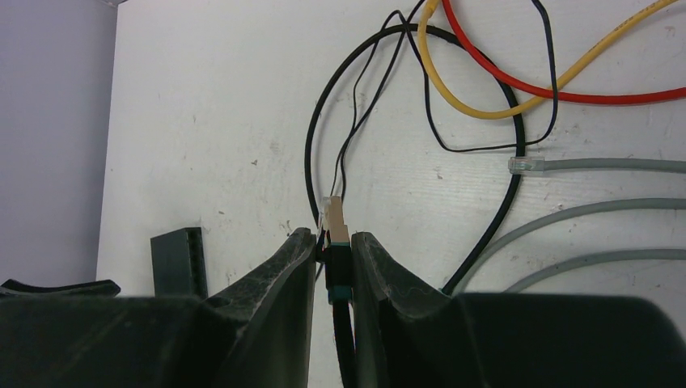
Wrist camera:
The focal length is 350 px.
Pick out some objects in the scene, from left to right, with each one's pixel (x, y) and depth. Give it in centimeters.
black rectangular box: [179, 268]; 48.8 cm
thin black wire: [472, 257]; 28.0 cm

